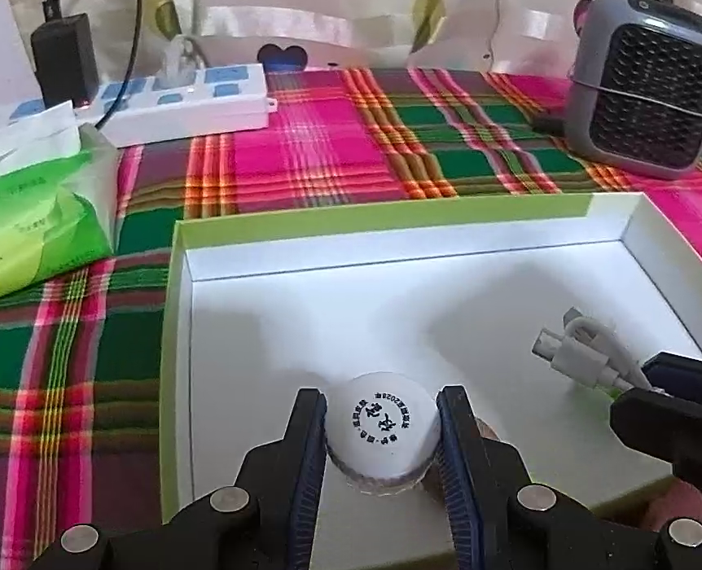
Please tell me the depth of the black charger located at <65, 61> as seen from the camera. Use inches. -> About 11.4 inches
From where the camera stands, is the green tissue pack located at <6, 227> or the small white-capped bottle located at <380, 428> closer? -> The small white-capped bottle
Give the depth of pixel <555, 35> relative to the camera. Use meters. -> About 0.437 meters
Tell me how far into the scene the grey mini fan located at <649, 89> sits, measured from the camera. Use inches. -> About 11.2 inches
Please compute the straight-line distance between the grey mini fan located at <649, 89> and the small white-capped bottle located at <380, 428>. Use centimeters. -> About 31.4 centimeters
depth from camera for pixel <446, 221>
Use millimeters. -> About 232 millimeters
